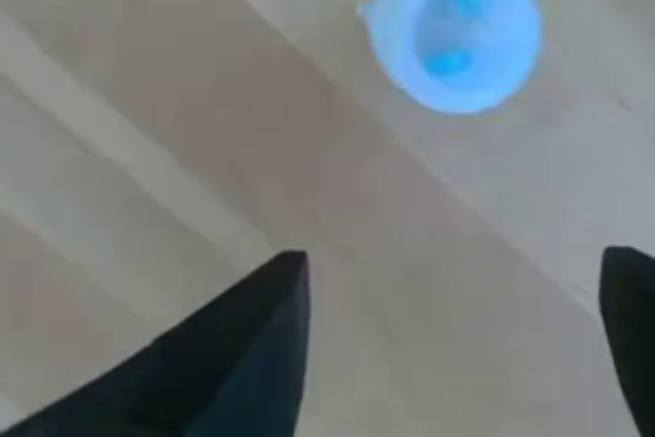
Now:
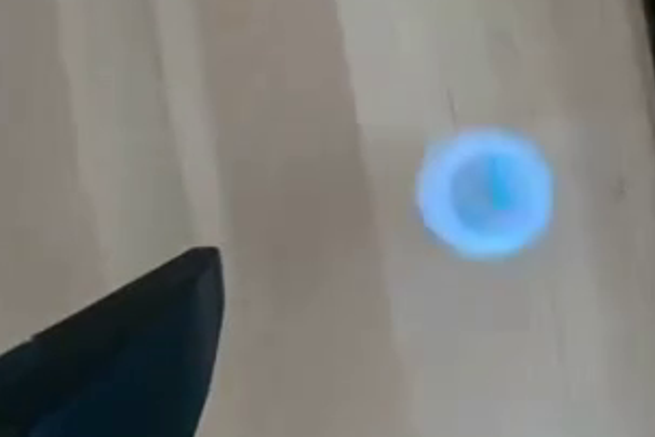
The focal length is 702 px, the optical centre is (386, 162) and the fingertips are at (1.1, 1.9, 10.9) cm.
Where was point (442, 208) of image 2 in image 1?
[413, 70]
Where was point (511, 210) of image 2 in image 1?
[489, 54]
